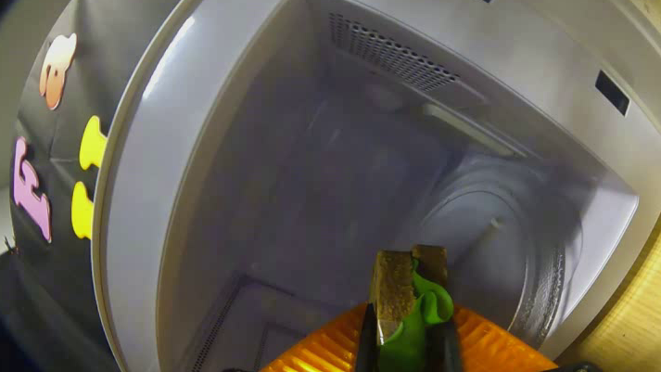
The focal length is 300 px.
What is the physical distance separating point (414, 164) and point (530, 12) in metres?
0.292

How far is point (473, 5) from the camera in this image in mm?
69

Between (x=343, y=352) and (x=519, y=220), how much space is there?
0.442 feet

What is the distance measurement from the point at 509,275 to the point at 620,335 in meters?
0.081

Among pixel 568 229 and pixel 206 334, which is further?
pixel 206 334

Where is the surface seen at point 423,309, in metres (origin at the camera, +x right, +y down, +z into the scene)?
(0.035, 0.057, 0.108)

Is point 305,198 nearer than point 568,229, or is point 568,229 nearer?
point 568,229

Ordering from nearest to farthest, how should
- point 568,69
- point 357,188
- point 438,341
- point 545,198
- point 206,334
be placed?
1. point 568,69
2. point 438,341
3. point 545,198
4. point 357,188
5. point 206,334

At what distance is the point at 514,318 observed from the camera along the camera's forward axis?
124 mm

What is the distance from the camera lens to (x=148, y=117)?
86mm

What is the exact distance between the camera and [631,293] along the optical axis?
8.7cm

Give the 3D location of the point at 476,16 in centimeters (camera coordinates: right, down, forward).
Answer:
(4.1, -6.0, 7.0)

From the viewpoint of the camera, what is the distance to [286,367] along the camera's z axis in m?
0.082

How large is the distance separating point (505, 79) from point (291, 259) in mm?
368

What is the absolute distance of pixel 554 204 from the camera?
13.2 cm

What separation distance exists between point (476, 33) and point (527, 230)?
0.131m

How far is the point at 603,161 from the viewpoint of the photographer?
8.2 centimetres

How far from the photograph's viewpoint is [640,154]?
0.249 feet

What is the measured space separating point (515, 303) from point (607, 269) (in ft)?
0.184

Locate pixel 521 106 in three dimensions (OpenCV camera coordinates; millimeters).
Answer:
(65, -33, 88)

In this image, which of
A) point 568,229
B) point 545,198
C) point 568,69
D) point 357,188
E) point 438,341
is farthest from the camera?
point 357,188

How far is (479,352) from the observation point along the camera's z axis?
0.262ft

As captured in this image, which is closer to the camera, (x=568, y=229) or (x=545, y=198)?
(x=568, y=229)
